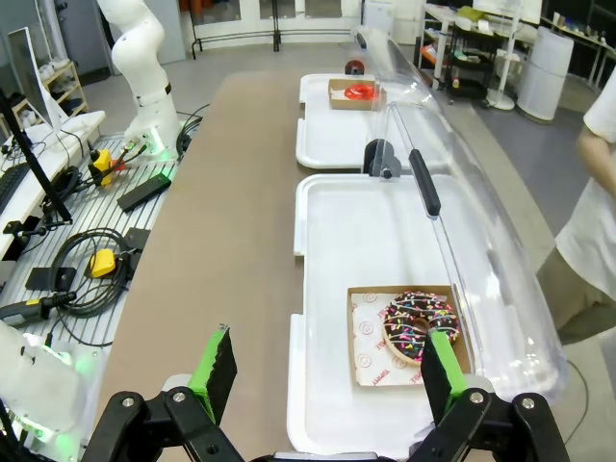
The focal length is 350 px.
1. Which one is closer to the lens, the point at 144,48 or the point at 457,213, in this image?
point at 457,213
2. Compare the point at 527,224 with the point at 522,65: which one is closer to the camera?
point at 527,224
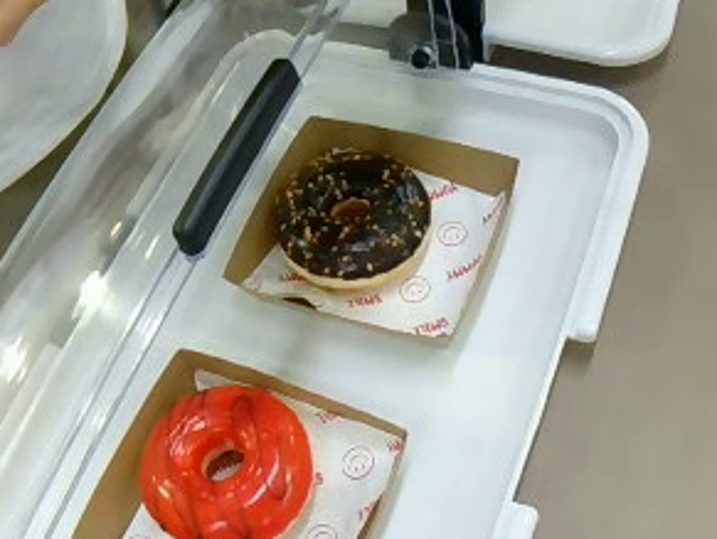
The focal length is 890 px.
3. Which one is closer to the lens, the point at 686,486 or the point at 664,15, in this image?
point at 686,486
4. Compare the point at 301,23 with the point at 521,107: which one is closer to the camera?
point at 301,23
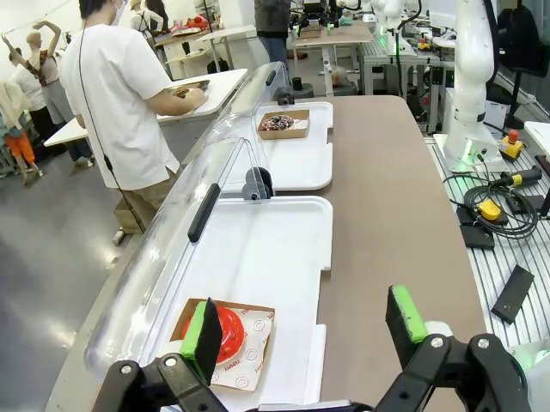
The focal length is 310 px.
5. Which one is closer to the lens, the point at 41,309 or the point at 424,39, in this image?
point at 41,309
6. Compare the point at 415,239 with the point at 84,313: which one is closer to the camera?
point at 415,239
